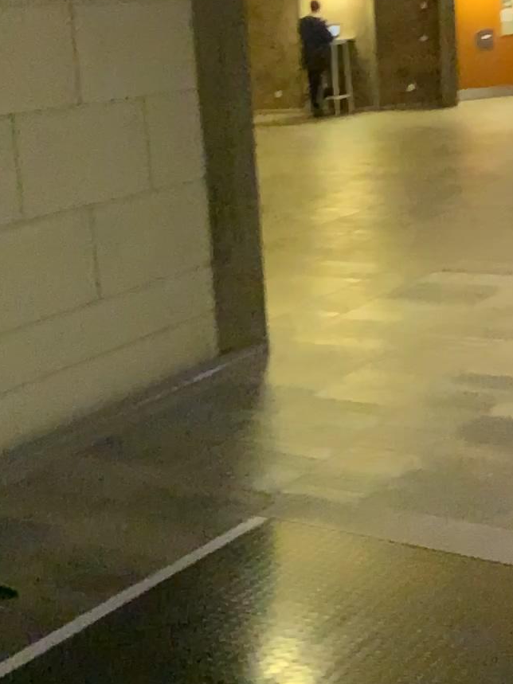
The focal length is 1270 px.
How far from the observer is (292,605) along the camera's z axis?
329 cm

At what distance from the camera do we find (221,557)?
3663mm

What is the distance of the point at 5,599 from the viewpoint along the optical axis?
3544 millimetres

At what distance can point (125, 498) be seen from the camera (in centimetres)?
423

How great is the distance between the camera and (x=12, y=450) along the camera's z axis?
474cm

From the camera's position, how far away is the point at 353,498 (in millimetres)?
4092
